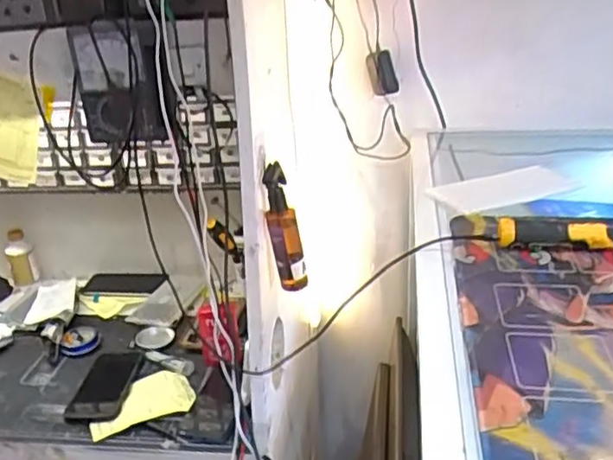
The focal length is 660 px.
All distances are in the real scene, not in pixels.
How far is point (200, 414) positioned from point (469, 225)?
741 millimetres

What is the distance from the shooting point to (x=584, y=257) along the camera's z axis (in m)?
0.673

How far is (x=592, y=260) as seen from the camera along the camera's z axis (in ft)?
2.177

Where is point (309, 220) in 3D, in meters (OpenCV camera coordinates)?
(0.005, -0.019, 1.232)

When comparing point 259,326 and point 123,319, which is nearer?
point 259,326

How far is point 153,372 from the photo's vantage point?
3.224 feet

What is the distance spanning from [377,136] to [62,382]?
2.057 feet

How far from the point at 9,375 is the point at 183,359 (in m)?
0.266

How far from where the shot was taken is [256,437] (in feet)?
2.739

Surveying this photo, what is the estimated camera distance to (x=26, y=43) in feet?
2.404

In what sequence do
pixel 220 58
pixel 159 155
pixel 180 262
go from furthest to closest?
pixel 180 262 > pixel 159 155 > pixel 220 58

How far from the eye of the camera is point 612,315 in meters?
0.579

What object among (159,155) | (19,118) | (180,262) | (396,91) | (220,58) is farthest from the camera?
(180,262)

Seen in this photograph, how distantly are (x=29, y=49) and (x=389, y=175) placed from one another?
615mm

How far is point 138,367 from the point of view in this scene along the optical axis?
3.280 ft

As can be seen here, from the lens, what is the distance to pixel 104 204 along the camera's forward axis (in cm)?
116.2

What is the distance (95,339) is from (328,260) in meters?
0.463

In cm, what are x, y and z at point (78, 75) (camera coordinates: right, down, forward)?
(-26.4, -17.8, 75.0)

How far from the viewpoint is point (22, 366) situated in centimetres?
100.4

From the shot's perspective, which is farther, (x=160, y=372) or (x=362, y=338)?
(x=362, y=338)

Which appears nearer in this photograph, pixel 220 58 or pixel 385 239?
pixel 220 58

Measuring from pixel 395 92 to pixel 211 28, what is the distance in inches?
17.66

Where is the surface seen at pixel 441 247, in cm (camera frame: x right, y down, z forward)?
(14.2, 1.9, 69.7)
